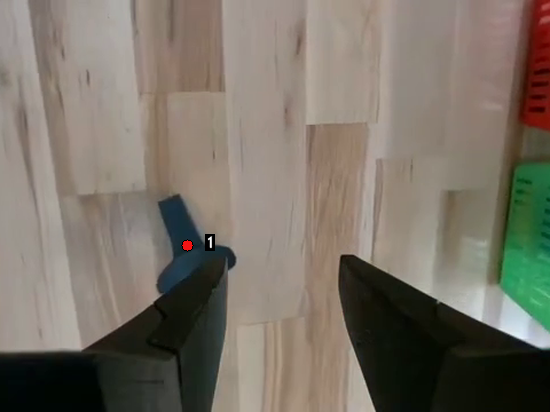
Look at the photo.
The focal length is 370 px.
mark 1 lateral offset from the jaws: 4.2 cm to the left
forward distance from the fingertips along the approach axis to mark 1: 6.5 cm
